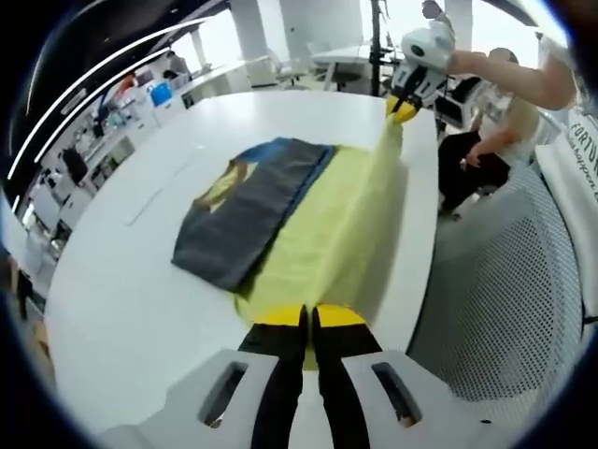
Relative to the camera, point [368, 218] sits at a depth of 6.4 inches.
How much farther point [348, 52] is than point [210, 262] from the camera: 55.3 inches.
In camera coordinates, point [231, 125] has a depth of 21.3 inches.
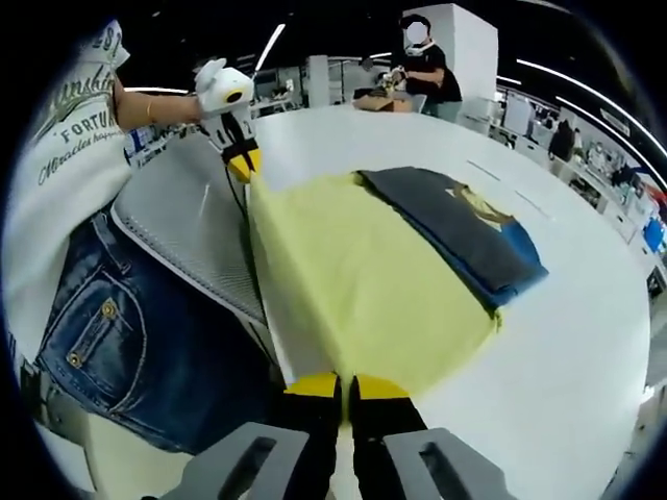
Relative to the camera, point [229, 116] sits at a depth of 9.2 inches.
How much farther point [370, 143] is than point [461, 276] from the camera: 13.1 inches.
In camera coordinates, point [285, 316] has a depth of 7.8 inches.
